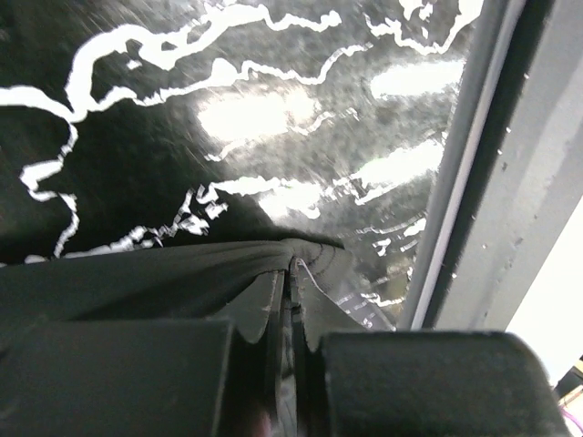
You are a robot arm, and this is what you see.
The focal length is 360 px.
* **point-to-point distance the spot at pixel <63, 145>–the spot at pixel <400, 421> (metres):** 0.104
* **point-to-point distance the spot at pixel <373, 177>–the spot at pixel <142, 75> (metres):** 0.102
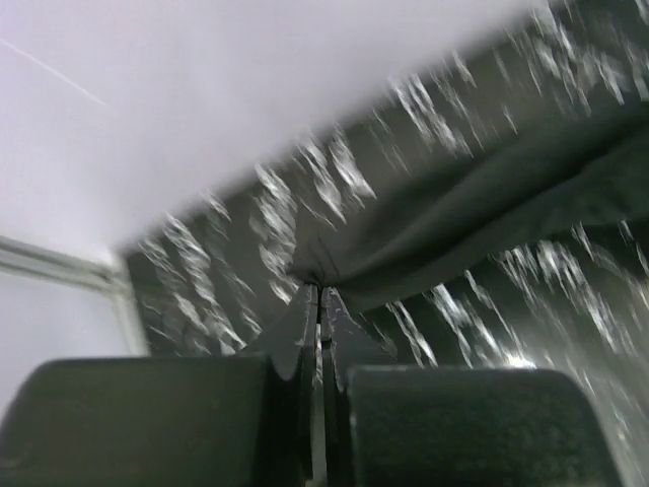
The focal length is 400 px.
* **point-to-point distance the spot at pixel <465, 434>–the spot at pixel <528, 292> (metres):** 0.486
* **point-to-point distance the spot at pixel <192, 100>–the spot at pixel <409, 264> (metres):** 0.318
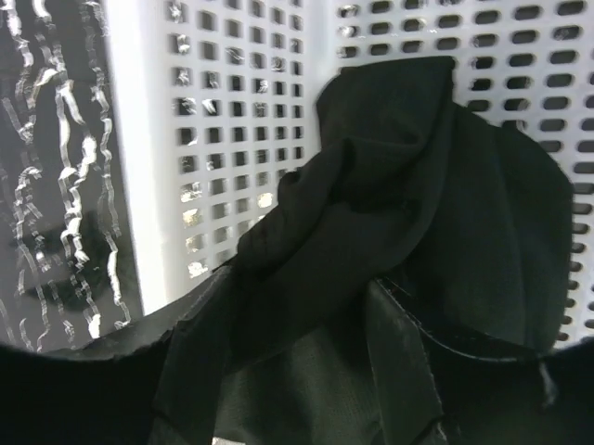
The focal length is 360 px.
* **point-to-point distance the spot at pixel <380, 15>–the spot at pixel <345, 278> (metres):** 0.135
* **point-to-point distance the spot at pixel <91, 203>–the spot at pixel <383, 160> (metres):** 0.253
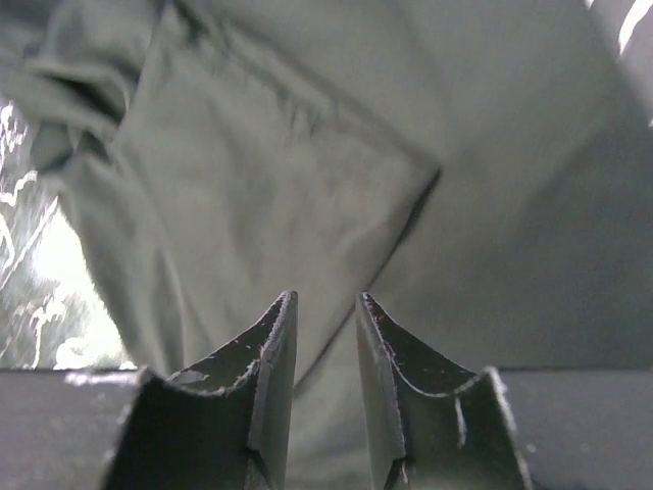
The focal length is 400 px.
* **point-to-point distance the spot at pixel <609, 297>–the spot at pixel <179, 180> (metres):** 0.208
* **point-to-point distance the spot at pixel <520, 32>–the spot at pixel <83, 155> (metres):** 0.225
